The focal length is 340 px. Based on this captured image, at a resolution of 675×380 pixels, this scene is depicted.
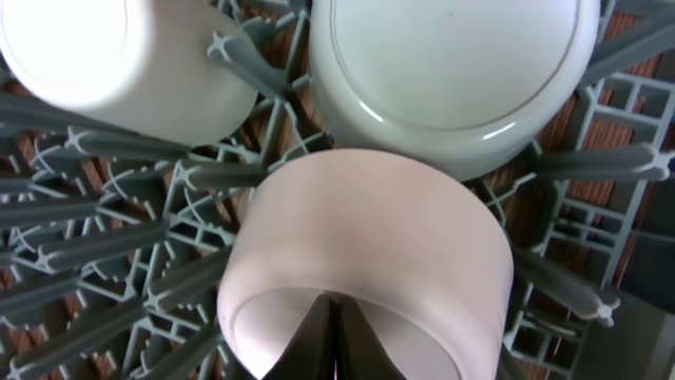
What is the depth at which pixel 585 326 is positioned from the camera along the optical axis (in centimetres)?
18.1

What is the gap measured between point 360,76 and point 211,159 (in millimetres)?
125

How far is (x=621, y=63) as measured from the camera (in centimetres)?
15.5

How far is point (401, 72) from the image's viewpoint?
119 millimetres

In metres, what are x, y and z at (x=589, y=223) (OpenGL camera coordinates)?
(0.139, -0.019, -0.185)

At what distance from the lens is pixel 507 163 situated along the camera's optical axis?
0.195 meters

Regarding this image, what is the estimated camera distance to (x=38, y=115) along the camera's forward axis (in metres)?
0.166

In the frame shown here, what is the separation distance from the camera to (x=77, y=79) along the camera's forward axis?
114 millimetres

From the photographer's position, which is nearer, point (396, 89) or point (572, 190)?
point (396, 89)

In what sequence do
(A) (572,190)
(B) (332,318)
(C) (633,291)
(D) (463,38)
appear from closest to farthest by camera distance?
(B) (332,318)
(D) (463,38)
(C) (633,291)
(A) (572,190)

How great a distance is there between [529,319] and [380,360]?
17.1 centimetres

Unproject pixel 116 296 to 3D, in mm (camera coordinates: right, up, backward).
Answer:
(-145, -72, -225)

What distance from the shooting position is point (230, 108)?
0.173 meters

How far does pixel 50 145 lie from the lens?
21.9 cm

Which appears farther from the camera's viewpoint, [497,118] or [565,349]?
[565,349]

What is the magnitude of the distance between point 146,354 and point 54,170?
0.431ft

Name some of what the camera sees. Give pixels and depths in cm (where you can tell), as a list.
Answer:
- pale saucer [454,74]: 11.6 cm
- pale bowl [369,226]
- white cup [116,53]: 11.1 cm

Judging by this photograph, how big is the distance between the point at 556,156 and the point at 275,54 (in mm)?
166
